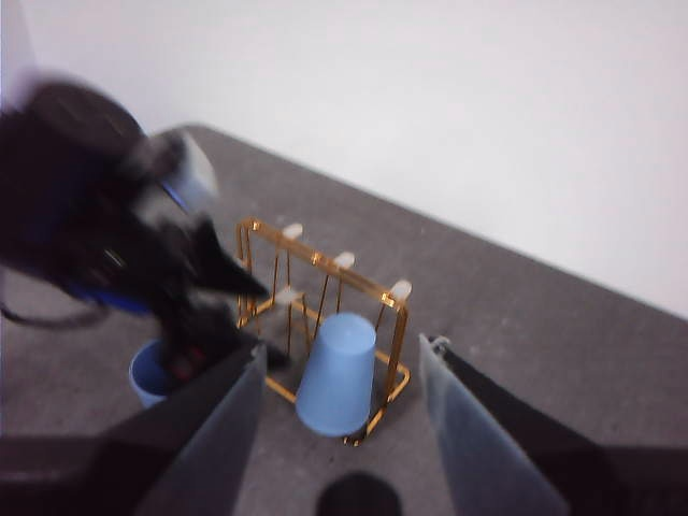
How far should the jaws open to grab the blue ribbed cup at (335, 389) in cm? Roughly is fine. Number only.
7
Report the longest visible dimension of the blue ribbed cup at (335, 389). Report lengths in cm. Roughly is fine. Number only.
13
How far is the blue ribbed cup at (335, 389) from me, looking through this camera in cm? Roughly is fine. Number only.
47
